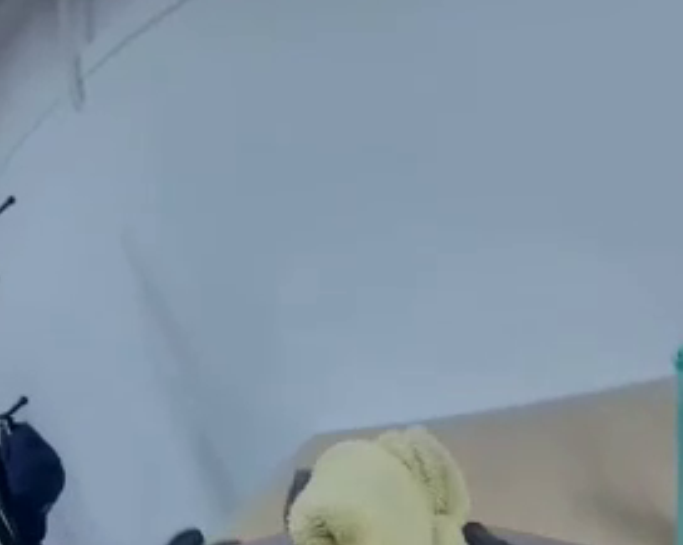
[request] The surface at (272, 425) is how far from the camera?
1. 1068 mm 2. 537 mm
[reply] 1. 1068 mm
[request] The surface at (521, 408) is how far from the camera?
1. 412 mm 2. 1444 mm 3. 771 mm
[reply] 3. 771 mm
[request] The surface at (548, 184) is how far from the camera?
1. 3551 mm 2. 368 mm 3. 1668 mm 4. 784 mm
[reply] 4. 784 mm
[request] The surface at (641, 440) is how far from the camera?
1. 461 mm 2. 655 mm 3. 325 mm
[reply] 1. 461 mm
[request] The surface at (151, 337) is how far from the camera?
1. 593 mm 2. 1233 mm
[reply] 2. 1233 mm
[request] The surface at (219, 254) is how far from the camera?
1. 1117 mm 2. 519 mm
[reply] 1. 1117 mm
